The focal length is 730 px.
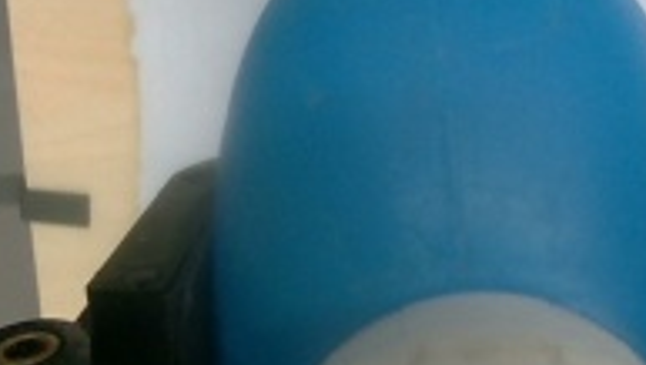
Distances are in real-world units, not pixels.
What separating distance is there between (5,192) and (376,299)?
475mm

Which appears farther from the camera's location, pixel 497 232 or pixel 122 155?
pixel 122 155

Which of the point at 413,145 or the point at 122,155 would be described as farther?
the point at 122,155

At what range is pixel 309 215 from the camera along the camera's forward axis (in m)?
0.077

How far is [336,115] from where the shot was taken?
0.258ft

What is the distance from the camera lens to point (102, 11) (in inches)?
17.00

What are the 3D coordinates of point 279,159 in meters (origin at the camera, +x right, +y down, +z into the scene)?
(-0.005, -0.003, 0.081)

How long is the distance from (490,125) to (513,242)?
1.2 cm

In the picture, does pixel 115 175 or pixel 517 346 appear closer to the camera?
pixel 517 346

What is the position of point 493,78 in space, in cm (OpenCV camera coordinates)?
(1.8, -1.1, 7.6)

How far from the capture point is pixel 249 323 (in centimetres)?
7.9

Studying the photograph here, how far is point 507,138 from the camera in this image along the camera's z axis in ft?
0.241

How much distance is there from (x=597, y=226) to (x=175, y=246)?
46 millimetres

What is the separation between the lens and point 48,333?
0.242ft

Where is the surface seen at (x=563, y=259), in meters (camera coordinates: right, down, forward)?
(0.024, 0.008, 0.070)

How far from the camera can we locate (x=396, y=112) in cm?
7.6

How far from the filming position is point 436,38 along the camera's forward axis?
7.9 cm

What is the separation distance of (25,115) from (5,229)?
89.2 centimetres

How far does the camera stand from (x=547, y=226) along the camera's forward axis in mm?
71
